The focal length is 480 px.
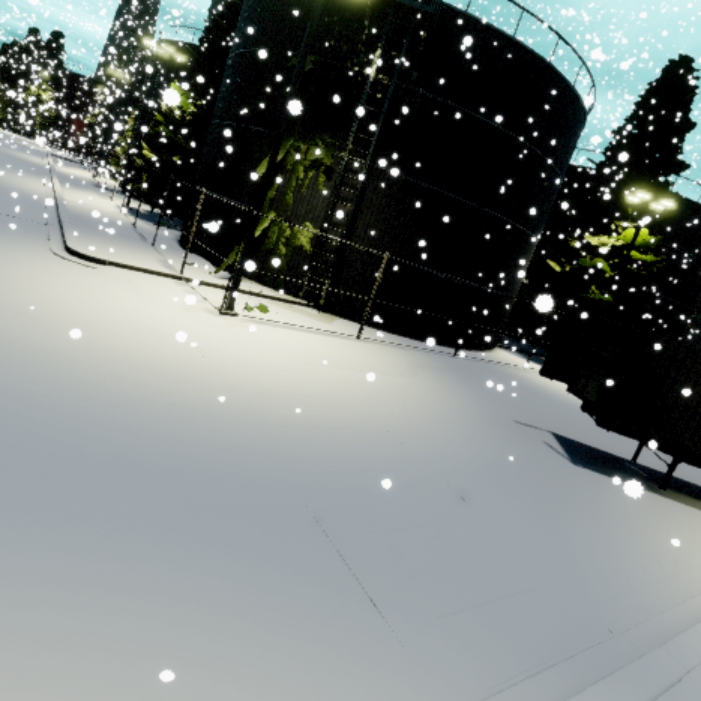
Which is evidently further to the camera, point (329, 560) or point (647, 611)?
point (647, 611)

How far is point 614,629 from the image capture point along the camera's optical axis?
20.2 feet

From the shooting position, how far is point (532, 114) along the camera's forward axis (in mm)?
18660

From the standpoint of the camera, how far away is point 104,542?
16.3 feet

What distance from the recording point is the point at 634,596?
7.04m

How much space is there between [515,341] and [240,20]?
23.4 m

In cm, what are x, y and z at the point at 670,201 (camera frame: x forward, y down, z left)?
(2228, -732, -1570)

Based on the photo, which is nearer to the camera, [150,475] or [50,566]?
[50,566]

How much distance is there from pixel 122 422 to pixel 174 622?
3.54m

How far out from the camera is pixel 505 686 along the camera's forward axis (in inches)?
189

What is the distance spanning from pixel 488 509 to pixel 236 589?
187 inches

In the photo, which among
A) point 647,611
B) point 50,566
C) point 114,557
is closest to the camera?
point 50,566

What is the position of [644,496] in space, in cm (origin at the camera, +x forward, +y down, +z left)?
(1131, 344, -705)

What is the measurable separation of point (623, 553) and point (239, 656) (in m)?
6.94

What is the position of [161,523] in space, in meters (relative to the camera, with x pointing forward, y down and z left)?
(5.47, 1.85, 2.03)

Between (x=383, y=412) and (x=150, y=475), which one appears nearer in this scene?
(x=150, y=475)

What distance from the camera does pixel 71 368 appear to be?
8.23 m

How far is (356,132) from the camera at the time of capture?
17.5 metres

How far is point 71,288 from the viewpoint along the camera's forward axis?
12207 millimetres

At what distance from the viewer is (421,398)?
13.0 metres

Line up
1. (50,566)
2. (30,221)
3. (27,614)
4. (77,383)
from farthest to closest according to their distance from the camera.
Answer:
(30,221), (77,383), (50,566), (27,614)

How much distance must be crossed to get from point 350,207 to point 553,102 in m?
9.69

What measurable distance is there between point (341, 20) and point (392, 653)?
1982 centimetres
